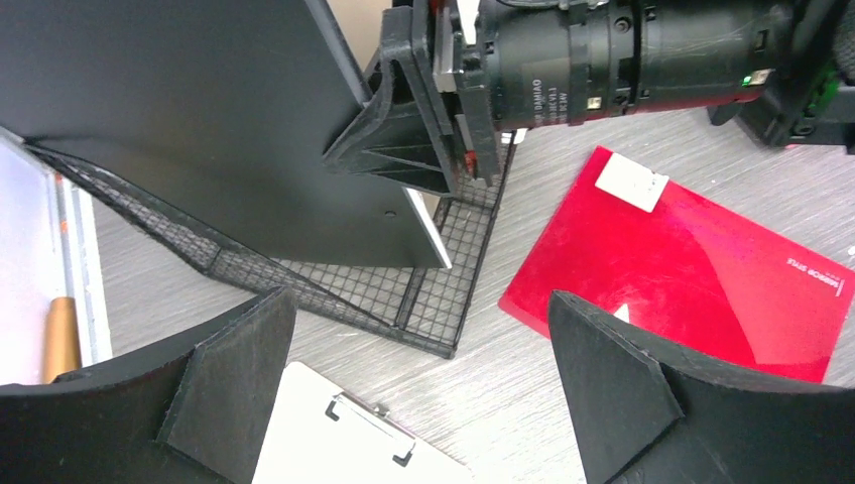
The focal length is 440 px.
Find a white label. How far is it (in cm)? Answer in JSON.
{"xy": [627, 180], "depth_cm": 53.1}
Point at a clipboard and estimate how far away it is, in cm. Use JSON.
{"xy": [334, 439], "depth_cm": 42.3}
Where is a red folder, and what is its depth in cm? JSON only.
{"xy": [699, 276], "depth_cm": 48.5}
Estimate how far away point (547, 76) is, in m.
0.169
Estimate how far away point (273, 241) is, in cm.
42.9
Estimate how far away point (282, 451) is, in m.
0.420
